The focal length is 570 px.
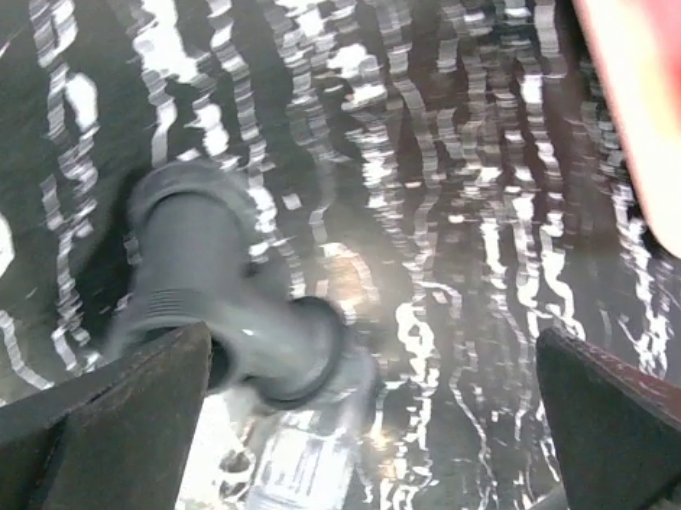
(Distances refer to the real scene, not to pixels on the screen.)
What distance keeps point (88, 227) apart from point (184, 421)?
214 millimetres

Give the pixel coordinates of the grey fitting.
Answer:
[210,276]

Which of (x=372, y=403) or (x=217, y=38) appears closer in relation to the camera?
(x=217, y=38)

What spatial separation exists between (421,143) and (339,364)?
0.649 ft

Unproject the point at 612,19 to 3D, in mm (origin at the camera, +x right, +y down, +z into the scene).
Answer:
(261, -227, 525)

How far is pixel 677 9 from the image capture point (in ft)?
1.928

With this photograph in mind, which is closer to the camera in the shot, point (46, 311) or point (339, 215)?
point (46, 311)

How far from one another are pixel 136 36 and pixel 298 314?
18.6 cm

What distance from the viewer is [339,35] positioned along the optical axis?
1.320 ft

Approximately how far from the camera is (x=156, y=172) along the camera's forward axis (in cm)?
30.6

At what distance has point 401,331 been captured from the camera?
0.413 meters

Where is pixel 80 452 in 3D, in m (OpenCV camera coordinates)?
(-0.040, 0.030, 0.087)

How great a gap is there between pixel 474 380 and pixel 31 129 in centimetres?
34.8

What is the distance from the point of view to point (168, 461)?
123 millimetres

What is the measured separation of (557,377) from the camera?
0.418ft

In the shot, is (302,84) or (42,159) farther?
(302,84)

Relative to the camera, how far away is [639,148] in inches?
21.34

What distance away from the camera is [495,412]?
0.456m
